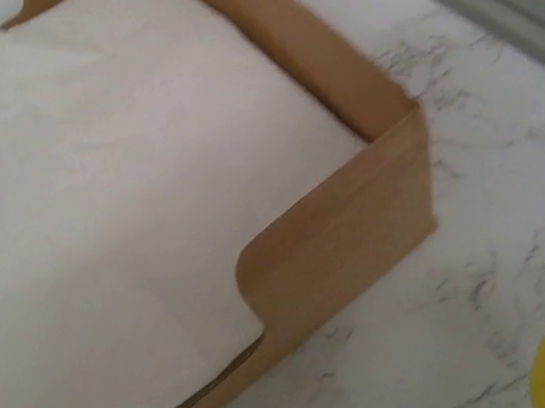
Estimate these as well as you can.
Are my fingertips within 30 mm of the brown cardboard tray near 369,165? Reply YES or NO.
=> NO
